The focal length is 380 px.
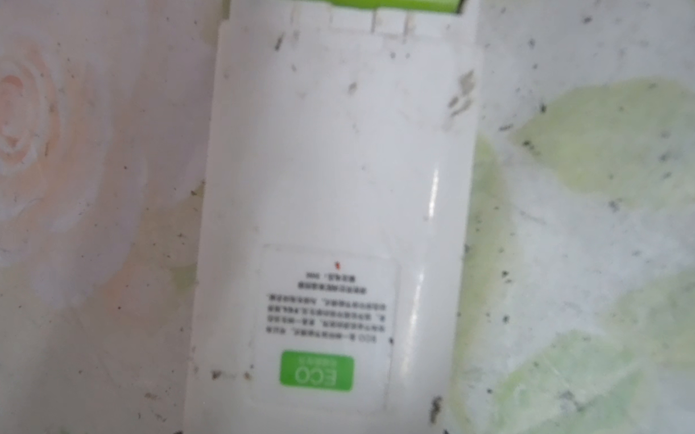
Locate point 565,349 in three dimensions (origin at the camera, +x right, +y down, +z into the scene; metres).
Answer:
(0.049, 0.029, 0.092)

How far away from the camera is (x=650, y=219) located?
0.295 feet

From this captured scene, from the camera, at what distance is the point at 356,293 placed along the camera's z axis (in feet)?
0.25

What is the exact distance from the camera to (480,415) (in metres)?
0.09

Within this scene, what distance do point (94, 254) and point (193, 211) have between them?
0.04 meters

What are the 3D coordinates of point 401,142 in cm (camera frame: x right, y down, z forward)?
(1.0, -1.4, 7.9)

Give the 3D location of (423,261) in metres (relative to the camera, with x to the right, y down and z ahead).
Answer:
(0.015, 0.009, 0.079)

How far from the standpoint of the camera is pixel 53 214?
0.11 metres

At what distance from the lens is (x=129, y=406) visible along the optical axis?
0.11 metres

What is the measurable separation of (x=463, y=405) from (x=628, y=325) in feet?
0.13

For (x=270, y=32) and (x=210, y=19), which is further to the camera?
(x=210, y=19)

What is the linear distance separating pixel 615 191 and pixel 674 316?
28 mm

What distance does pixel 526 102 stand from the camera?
94 mm

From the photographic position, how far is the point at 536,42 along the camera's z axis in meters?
0.09

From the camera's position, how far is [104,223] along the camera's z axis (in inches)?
4.37

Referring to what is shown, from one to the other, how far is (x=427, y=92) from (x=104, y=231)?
10.0cm

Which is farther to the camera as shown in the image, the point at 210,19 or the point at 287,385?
the point at 210,19

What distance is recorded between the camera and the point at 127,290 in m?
0.11

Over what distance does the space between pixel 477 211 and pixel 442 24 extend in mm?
39

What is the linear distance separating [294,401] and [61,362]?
3.57 inches

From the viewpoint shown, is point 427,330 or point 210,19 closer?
point 427,330
